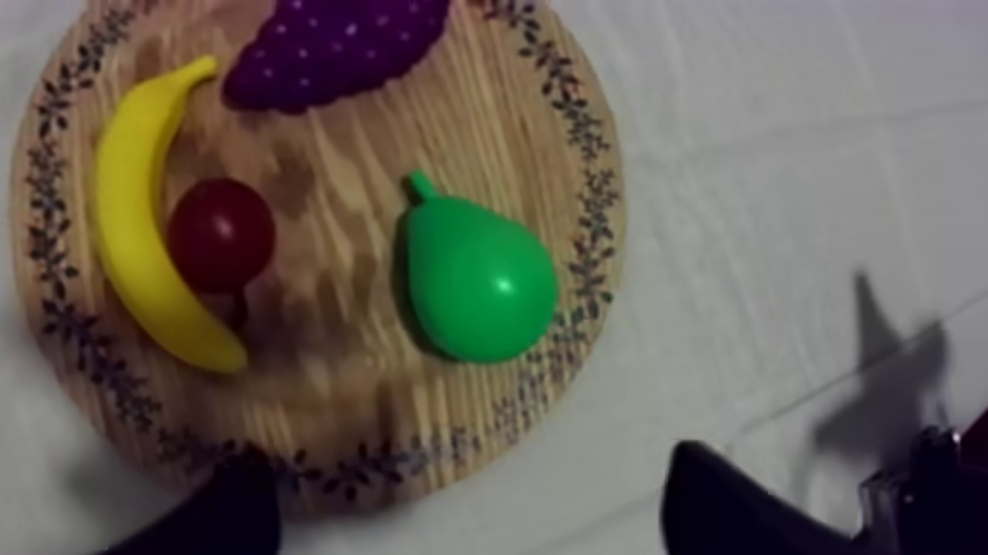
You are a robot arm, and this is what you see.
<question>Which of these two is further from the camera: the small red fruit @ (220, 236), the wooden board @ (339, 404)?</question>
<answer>the wooden board</answer>
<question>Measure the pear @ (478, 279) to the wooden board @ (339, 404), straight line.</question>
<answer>0.100 m</answer>
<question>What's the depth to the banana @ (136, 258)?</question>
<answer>0.273 m</answer>
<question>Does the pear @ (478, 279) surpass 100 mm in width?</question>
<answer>no</answer>
